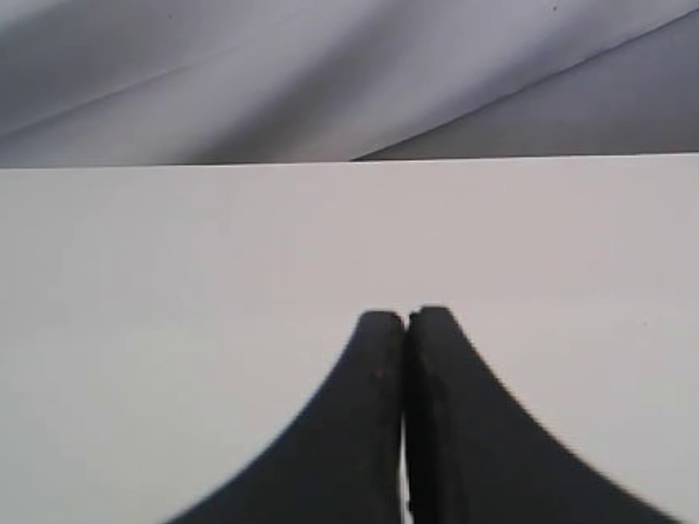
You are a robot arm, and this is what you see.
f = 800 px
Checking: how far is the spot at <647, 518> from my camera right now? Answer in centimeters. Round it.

7 centimeters

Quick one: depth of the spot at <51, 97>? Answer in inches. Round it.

36 inches

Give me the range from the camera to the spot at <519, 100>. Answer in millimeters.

906 millimeters

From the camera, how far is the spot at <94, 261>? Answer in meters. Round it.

0.58 meters

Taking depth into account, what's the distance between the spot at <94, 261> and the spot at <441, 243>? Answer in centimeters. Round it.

24 centimeters

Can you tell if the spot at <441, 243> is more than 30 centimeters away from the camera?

yes

